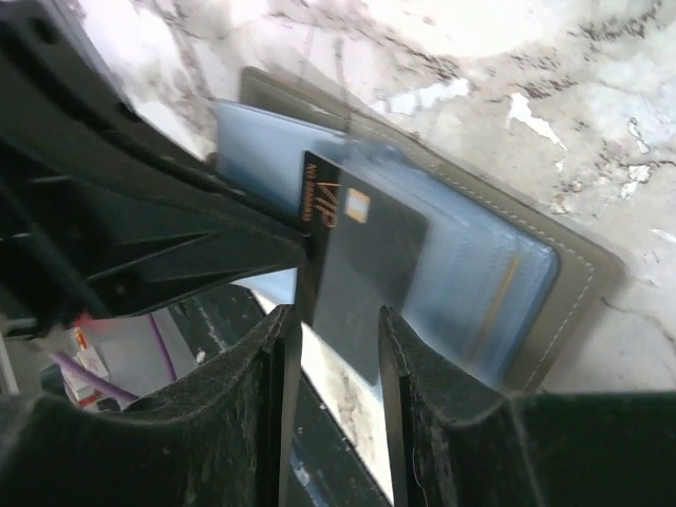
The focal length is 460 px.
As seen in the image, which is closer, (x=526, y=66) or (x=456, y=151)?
(x=526, y=66)

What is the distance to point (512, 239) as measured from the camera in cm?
12.2

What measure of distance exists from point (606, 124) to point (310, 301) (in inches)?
5.00

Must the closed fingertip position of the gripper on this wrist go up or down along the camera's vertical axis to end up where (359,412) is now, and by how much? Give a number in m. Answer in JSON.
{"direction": "down", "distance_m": 0.056}

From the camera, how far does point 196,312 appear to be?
34.0 cm

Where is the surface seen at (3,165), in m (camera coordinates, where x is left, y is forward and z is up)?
(0.095, 0.133, 0.025)

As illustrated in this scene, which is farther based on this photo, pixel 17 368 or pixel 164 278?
pixel 17 368

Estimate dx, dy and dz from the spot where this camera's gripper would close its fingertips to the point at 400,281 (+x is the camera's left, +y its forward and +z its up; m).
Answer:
(-0.021, 0.005, 0.010)

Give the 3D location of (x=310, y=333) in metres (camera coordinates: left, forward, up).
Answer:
(0.014, 0.235, -0.041)

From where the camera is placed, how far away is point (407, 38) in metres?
0.146

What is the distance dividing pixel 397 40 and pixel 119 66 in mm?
284

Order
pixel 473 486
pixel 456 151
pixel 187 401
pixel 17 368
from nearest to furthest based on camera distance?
pixel 473 486 → pixel 187 401 → pixel 456 151 → pixel 17 368

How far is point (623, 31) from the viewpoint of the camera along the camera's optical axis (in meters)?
0.101

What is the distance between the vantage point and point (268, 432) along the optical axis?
0.319 ft

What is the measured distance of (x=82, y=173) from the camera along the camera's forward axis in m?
0.138

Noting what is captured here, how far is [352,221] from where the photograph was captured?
0.161m

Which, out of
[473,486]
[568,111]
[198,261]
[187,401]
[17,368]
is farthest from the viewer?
[17,368]

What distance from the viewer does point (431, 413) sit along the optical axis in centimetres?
6.2

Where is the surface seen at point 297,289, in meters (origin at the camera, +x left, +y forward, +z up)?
(0.017, 0.197, -0.016)

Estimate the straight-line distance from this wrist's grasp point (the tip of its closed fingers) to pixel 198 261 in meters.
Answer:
0.063

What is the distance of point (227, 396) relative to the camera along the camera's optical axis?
3.02 inches

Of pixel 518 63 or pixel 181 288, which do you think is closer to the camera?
pixel 518 63

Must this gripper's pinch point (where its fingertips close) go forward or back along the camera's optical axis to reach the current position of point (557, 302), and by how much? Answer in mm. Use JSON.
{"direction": "back", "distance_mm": 28}

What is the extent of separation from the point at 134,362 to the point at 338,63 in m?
0.478

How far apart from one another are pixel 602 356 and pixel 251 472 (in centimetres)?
9.7

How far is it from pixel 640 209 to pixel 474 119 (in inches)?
2.03
